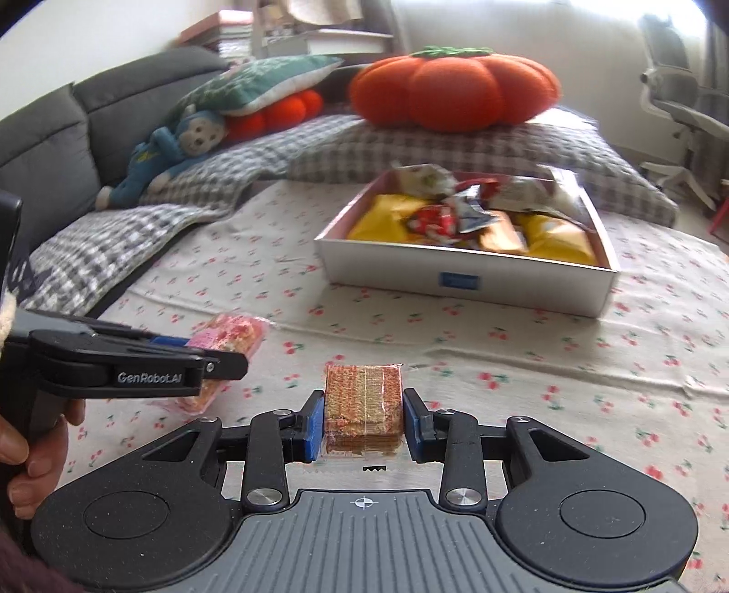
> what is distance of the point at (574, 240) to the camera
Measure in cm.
It's roughly 24.3 centimetres from the lens.
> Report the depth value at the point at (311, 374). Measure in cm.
Depth: 24.3 centimetres.
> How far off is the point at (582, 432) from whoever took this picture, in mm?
168 millimetres from the camera.
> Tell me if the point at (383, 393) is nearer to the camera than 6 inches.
yep
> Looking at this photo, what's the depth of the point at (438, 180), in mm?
It's about 355 millimetres away.
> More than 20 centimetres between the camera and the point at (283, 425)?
nope
